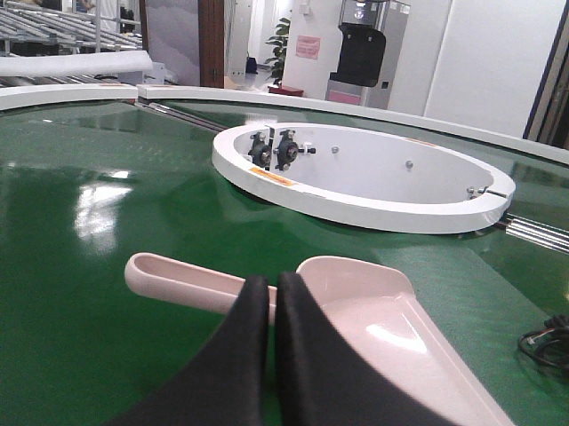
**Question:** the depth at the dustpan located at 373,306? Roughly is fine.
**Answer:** It's 442 millimeters away.

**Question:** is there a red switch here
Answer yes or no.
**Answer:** no

